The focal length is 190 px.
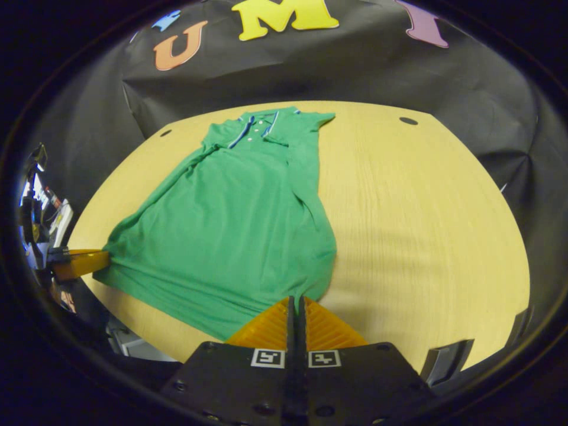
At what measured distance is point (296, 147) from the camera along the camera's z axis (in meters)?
0.328

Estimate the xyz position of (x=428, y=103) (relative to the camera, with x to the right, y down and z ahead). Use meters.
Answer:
(0.481, -0.441, 0.392)

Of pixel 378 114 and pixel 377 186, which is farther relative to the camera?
pixel 378 114

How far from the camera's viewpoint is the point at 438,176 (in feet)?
0.781

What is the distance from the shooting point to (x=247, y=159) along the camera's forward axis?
1.068ft

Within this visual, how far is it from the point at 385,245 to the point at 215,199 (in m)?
0.241

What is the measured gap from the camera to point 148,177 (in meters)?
0.373

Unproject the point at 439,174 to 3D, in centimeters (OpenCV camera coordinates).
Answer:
(27.0, -8.0, 24.0)

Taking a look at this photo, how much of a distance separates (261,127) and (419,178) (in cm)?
36.5

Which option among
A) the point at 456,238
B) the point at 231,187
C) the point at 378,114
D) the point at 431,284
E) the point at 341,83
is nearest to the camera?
the point at 431,284

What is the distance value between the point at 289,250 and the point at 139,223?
0.268 meters

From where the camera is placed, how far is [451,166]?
0.249 m

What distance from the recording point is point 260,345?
0.242 ft

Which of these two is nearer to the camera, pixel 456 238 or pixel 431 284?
pixel 431 284

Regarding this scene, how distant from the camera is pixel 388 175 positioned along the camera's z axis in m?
0.256

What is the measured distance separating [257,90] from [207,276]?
2.335 ft

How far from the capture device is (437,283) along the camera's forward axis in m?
0.142

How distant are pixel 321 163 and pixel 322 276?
20.6 centimetres

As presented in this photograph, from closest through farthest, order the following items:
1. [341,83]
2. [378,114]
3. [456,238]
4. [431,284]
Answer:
[431,284], [456,238], [378,114], [341,83]

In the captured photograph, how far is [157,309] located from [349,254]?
24.9cm

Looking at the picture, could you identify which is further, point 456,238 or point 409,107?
point 409,107

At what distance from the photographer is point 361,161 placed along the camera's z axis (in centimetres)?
28.4

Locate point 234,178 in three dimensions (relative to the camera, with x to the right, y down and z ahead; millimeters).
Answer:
(-82, -64, 297)
